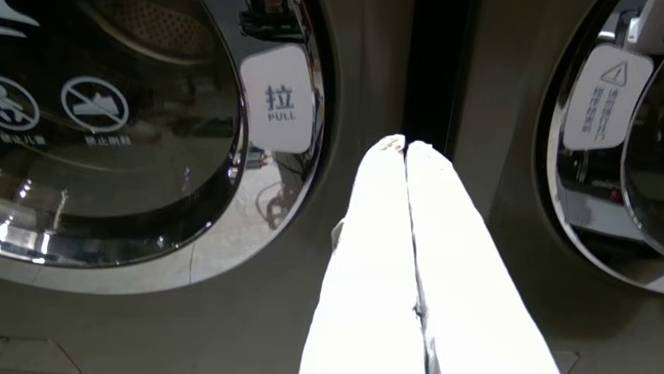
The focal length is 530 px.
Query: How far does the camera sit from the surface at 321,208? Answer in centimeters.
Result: The surface at 321,208 sits about 55.7 cm away.
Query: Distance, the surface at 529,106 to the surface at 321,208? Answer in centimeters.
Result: Roughly 22.8 cm.
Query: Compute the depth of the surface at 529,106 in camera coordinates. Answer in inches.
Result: Its depth is about 17.4 in.
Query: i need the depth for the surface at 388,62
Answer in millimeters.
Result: 443 mm or so.
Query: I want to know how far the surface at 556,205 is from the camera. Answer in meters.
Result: Maybe 0.512 m.
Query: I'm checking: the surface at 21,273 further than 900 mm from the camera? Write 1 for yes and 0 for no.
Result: 0
